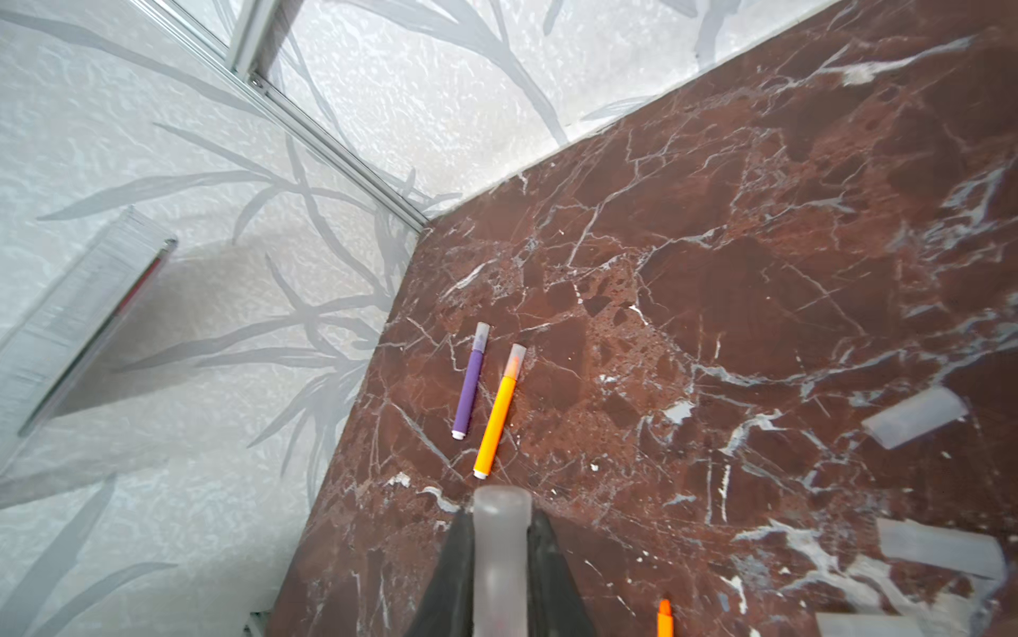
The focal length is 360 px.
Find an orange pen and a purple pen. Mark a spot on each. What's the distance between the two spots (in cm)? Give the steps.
Orange pen: at (489, 443), depth ≈ 36.3 cm
Purple pen: at (468, 392), depth ≈ 42.2 cm
Offset across the image ≈ 4.6 cm
Depth offset = 42.2 - 36.3 = 5.9 cm
Straight-line distance = sqrt(offset across the image^2 + depth offset^2) = sqrt(4.6^2 + 5.9^2) = 7.5 cm
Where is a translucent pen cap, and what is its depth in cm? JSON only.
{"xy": [517, 352], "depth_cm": 39.6}
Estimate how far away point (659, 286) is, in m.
0.324
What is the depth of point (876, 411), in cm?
19.8
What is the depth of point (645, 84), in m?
0.467
